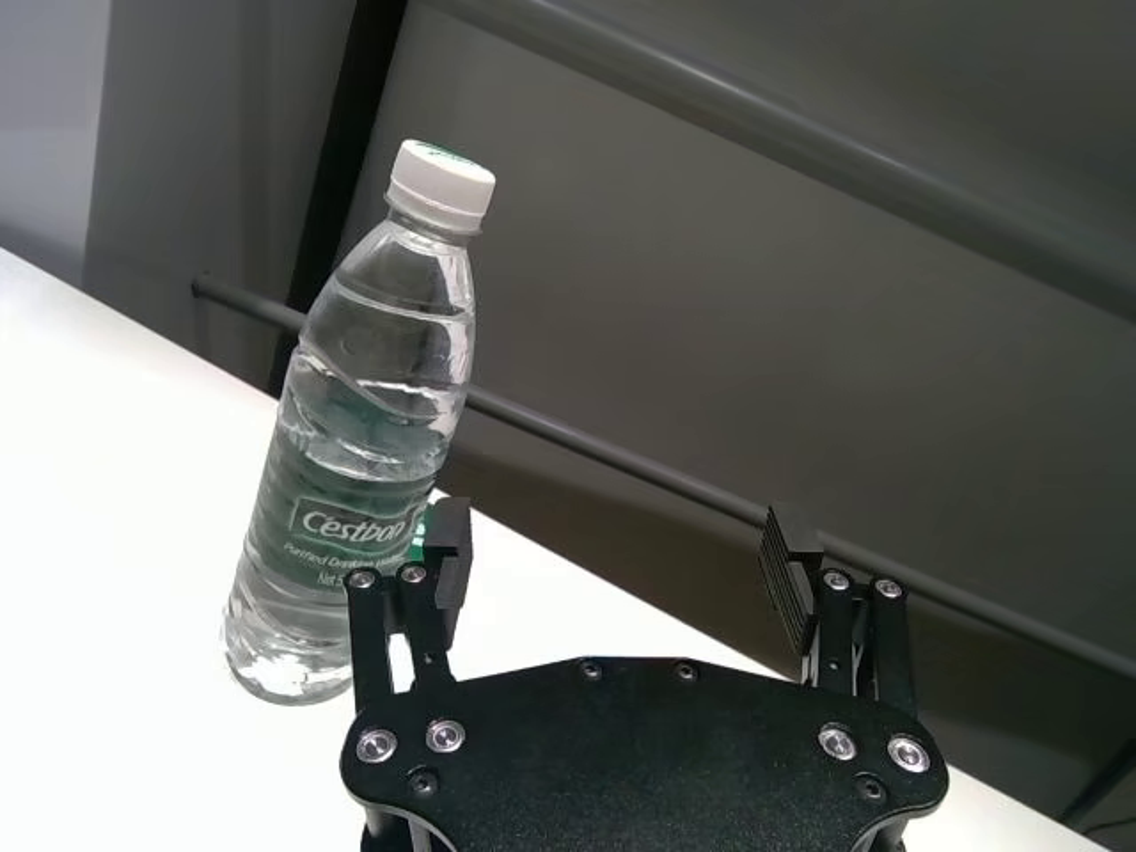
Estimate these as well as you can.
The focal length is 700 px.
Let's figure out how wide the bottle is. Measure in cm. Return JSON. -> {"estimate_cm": 5.9}
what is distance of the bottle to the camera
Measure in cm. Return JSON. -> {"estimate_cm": 23.0}
